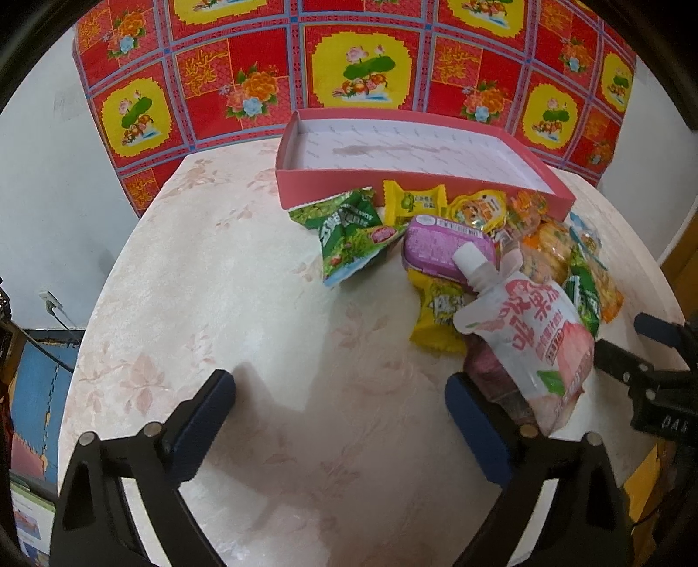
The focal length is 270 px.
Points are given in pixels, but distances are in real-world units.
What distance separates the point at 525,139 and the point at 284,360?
1.445 ft

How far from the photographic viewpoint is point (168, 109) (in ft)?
0.718

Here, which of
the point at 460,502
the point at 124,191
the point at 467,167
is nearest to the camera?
the point at 460,502

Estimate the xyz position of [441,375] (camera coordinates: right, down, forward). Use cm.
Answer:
(4.9, 3.7, 11.6)

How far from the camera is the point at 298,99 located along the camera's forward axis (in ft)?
0.818

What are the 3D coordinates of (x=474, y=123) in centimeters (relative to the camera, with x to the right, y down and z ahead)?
(18.4, -23.4, 26.7)

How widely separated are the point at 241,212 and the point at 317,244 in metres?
0.073

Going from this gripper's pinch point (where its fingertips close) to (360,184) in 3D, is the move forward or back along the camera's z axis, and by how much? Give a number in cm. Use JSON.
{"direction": "forward", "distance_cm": 4.2}

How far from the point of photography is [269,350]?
12.4cm

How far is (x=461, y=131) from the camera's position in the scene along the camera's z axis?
0.279 m

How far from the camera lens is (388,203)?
172 mm

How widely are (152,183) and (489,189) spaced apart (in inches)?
16.57

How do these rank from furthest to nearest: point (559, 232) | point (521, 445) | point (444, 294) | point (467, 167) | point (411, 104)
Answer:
point (411, 104) → point (467, 167) → point (559, 232) → point (444, 294) → point (521, 445)

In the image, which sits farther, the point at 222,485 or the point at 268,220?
the point at 268,220

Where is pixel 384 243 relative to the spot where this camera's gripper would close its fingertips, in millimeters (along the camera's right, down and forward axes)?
(24, -62, 0)

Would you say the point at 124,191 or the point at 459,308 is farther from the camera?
the point at 124,191

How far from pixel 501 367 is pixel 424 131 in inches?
12.31

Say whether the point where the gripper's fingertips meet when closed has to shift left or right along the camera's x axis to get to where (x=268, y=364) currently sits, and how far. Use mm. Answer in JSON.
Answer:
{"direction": "left", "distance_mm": 33}

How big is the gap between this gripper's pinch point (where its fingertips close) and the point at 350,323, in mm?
23

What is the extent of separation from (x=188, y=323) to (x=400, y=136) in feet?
1.001

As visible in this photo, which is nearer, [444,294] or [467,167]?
[444,294]

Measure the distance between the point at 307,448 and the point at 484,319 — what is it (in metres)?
0.093

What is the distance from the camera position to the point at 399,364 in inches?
4.73

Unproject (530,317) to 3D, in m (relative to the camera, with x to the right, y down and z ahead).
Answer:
(0.086, 0.009, 0.096)

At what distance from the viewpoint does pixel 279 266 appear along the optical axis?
0.507 feet

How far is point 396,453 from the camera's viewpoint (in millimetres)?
96

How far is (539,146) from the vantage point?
281 mm
